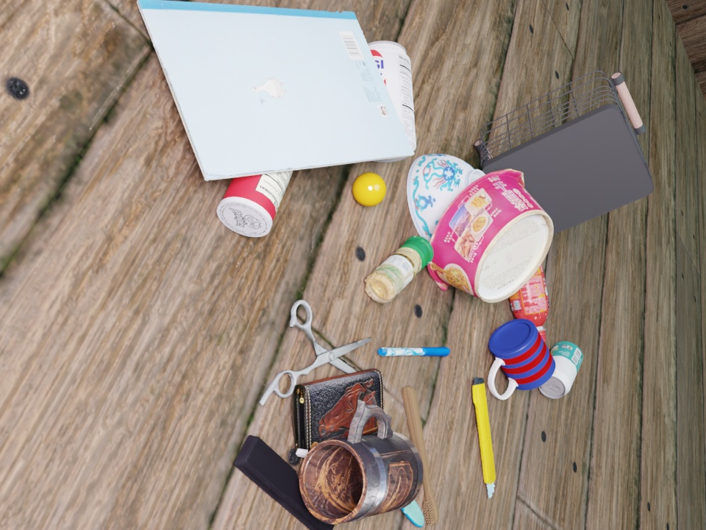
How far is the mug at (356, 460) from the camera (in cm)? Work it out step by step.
Edge pixels: (390, 419), (307, 508)
Real size ~ 11.9 cm
Size in the image = sqrt((390 - 307)**2 + (508 - 419)**2) = 122 px
Focal length ~ 670 px
Depth = focal length * real size / size in the image = 670 * 11.9 / 122 = 65.4 cm
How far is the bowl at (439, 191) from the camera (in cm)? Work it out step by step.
Edge pixels: (477, 169), (420, 235)
Real size ~ 12.0 cm
Size in the image = sqrt((477 - 420)**2 + (235 - 169)**2) = 87 px
Depth = focal length * real size / size in the image = 670 * 12.0 / 87 = 92.4 cm
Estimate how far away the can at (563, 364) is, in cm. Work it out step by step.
Edge pixels: (571, 342), (549, 398)
Real size ~ 10.0 cm
Size in the image = sqrt((571 - 549)**2 + (398 - 342)**2) = 60 px
Depth = focal length * real size / size in the image = 670 * 10.0 / 60 = 111.7 cm
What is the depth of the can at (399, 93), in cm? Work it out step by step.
Edge pixels: (369, 43), (413, 154)
Real size ~ 14.6 cm
Size in the image = sqrt((413 - 369)**2 + (154 - 43)**2) = 119 px
Depth = focal length * real size / size in the image = 670 * 14.6 / 119 = 82.2 cm
